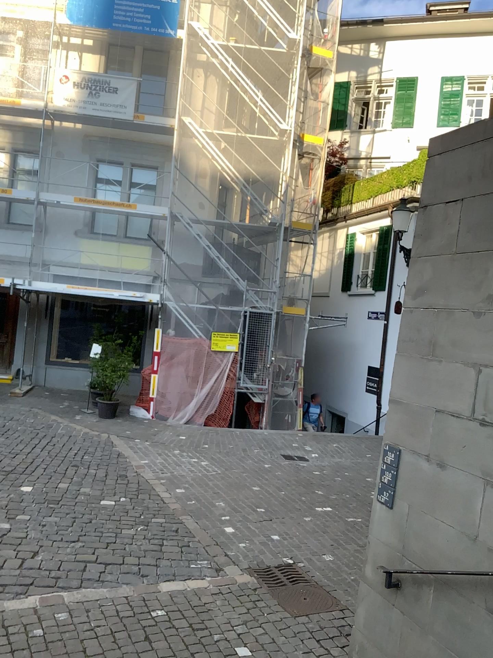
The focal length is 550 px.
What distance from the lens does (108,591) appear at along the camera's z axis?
4.43m

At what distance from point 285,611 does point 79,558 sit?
74.1 inches

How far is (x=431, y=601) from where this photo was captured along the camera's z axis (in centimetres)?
287

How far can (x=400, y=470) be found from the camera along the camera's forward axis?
3.22m

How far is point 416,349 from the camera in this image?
126 inches

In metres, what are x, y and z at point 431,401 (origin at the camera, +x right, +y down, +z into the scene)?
(1.03, 0.44, 3.05)

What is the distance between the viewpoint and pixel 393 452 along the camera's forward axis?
3.31 metres

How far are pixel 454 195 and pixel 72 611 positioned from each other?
3.91m

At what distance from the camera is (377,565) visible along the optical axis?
3316mm

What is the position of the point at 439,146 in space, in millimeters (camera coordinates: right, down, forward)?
(1122, -1015, 3184)

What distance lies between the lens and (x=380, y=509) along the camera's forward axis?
3.37 meters

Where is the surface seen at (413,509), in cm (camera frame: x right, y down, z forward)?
(94, 105, 308)

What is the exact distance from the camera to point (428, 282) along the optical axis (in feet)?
10.5

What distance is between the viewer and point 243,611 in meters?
4.30
